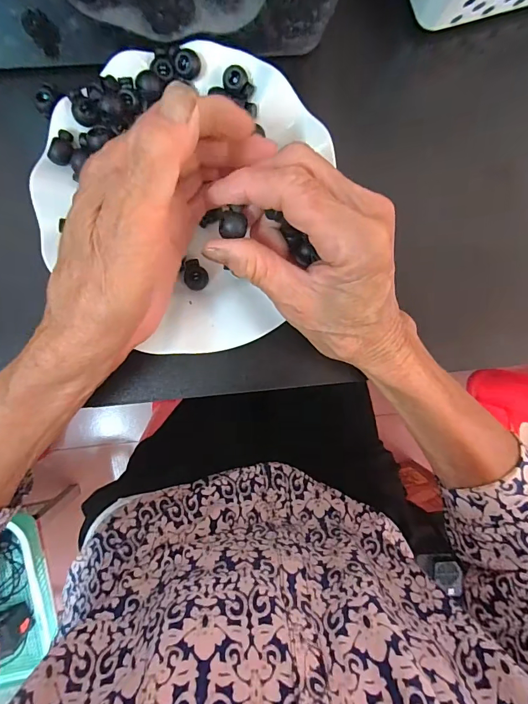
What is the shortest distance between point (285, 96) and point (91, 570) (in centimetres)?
39.9

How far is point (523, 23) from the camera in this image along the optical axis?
29.4 cm

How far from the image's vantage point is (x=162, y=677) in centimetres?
19.8

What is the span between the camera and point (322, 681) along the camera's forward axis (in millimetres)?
203

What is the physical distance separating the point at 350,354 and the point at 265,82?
177 millimetres

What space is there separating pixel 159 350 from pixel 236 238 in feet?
0.298

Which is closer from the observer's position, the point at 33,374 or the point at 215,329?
the point at 33,374

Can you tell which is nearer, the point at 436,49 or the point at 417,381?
the point at 417,381

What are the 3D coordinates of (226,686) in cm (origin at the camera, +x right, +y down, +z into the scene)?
(-1.8, 16.1, 19.4)

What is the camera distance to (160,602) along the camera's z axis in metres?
0.259

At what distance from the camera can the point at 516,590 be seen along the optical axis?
0.863 ft

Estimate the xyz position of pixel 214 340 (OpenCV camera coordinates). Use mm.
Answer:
(-32, -8, 256)

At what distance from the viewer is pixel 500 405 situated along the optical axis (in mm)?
984

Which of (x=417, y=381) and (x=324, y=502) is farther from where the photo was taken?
(x=324, y=502)

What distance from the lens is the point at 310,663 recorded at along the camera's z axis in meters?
0.211

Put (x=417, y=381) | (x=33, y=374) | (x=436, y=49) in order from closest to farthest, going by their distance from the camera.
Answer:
(x=33, y=374) < (x=417, y=381) < (x=436, y=49)

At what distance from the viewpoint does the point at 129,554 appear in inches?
13.32

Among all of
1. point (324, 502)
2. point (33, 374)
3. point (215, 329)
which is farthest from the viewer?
point (324, 502)

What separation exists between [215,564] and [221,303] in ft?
0.609

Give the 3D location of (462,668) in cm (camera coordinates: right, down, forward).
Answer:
(12.1, 19.4, 24.5)

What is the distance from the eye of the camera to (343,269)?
18.5 centimetres

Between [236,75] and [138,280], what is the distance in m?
0.164

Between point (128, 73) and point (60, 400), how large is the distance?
19.4 cm
